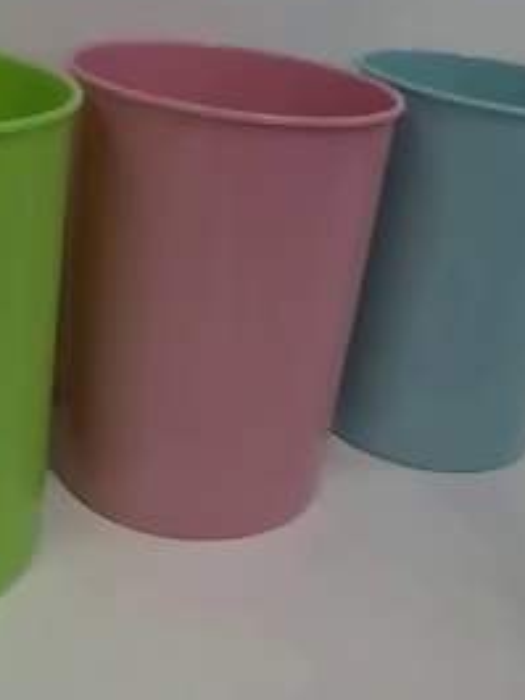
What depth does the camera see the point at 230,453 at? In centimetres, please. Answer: Roughly 51.9 centimeters.
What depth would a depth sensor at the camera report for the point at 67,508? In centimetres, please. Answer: Roughly 54.7 centimeters.
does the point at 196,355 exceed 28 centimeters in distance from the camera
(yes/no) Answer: Yes.
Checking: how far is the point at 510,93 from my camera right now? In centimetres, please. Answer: Roughly 69.2 centimeters.
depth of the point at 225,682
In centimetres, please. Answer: Roughly 44.4 centimeters.
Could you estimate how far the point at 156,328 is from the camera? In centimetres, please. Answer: Roughly 49.0 centimeters.
